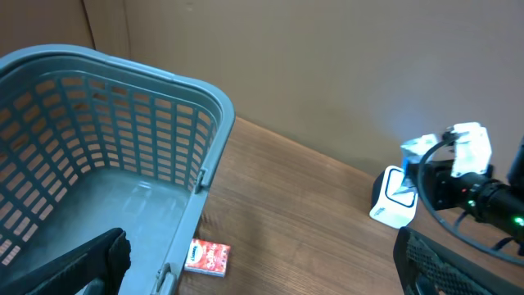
Input: Picture-wise, is the basket at 115,126 up or down from the small red packet? Answer in JSON.
Output: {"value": "up"}
Input: Getting the small red packet to the basket at 115,126 means moving it which way on screen, right or left? Answer in JSON.
Output: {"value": "left"}
